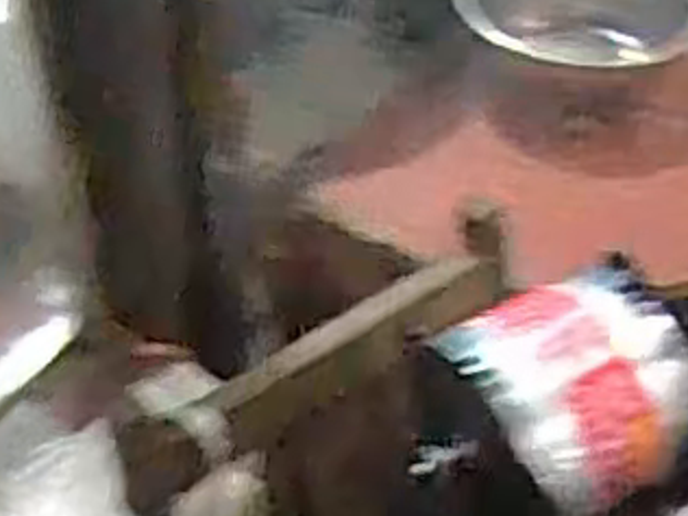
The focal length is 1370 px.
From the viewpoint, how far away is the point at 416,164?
4.097 ft

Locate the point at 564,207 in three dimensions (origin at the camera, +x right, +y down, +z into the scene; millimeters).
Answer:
(207, -47, 1296)

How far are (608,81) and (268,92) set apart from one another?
312mm

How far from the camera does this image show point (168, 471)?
0.888 metres

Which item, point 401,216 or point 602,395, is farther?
point 401,216

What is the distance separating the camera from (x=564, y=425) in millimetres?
840

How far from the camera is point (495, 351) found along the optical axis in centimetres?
85.1

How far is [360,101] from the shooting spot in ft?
4.121

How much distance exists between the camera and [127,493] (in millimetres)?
901

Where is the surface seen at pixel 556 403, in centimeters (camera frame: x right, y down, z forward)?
(12.8, 8.8, 83.5)

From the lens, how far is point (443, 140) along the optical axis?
1.249 m

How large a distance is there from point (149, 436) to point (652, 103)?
63.1 cm

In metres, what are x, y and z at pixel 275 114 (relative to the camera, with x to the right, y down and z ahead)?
(-0.065, -0.135, 1.288)

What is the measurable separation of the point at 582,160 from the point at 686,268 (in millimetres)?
186

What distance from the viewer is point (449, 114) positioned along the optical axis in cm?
123.8

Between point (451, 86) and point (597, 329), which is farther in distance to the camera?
point (451, 86)

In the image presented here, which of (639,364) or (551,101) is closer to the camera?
(639,364)

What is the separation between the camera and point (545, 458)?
846 millimetres

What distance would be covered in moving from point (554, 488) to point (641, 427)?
67mm

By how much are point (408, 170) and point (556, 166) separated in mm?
140

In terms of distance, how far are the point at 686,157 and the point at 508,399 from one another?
0.530 metres
